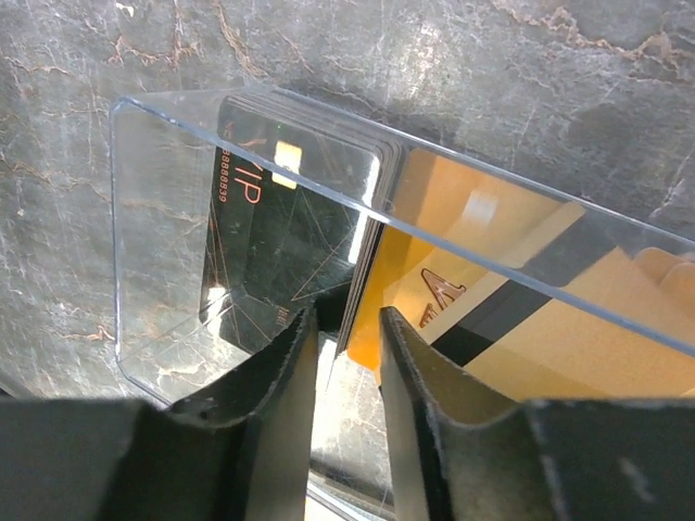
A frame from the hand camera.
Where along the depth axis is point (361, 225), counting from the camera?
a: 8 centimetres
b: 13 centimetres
b
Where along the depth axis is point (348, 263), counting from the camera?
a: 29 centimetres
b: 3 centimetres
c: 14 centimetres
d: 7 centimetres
c
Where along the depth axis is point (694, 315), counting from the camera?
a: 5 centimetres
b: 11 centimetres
b
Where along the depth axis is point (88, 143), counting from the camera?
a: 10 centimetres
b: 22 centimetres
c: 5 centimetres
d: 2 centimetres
b
